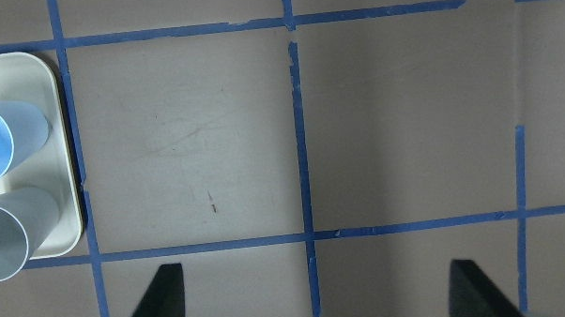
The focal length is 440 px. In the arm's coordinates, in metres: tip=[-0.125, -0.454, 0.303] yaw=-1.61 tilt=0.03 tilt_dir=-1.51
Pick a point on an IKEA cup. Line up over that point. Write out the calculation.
IKEA cup: pixel (11, 127)
Going straight down, the gripper lands at: (285, 136)
Gap right in the image ≈ -0.244 m
Gap up in the image ≈ 0.027 m
Image right, in the arm's axes = (cos(yaw), sin(yaw)) = (cos(-1.61), sin(-1.61)) = (-0.039, -0.999)
Image up, in the arm's axes = (-sin(yaw), cos(yaw)) = (0.999, -0.039)
Move = gap right × image right + gap up × image up = -0.244 × (-0.039, -0.999) + 0.027 × (0.999, -0.039) = (0.036, 0.243) m
Goal = tip + move = (-0.125, -0.454) + (0.036, 0.243) = (-0.089, -0.211) m
Distance to move = √(0.036² + 0.243²) = 0.246 m
Lined up to begin with (within 0.02 m)? 0.246 ≥ 0.02, so no
